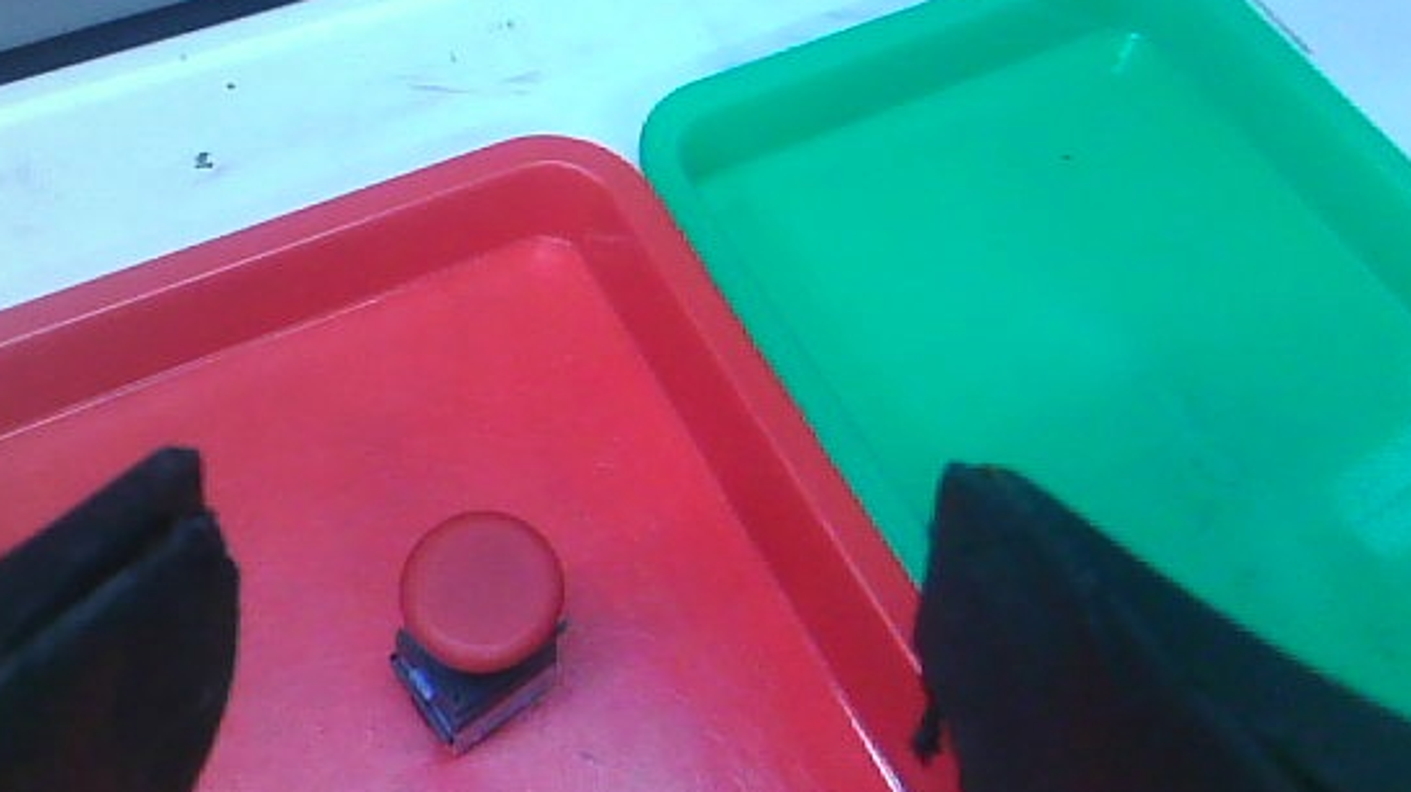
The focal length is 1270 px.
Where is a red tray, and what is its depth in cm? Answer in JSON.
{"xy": [493, 327], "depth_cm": 41.9}
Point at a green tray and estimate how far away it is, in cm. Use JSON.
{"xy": [1049, 223], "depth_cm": 46.8}
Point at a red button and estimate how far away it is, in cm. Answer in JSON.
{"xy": [480, 586], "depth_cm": 29.2}
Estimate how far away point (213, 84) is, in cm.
47.1
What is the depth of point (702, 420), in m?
0.40
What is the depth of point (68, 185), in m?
0.44
